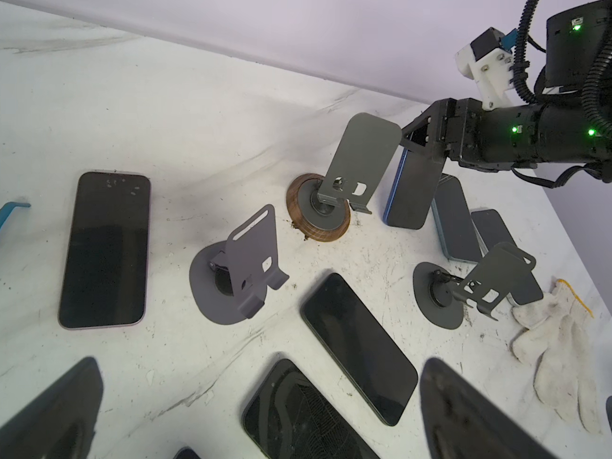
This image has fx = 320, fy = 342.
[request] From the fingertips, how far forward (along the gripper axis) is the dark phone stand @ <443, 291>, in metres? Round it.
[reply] 0.27 metres
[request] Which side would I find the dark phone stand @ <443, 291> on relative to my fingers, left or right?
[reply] right
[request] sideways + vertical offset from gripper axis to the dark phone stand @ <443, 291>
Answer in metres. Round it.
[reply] right 0.24 metres, down 0.22 metres
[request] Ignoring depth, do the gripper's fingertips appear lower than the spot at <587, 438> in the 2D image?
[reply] no
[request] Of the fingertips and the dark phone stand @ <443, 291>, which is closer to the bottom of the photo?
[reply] the fingertips
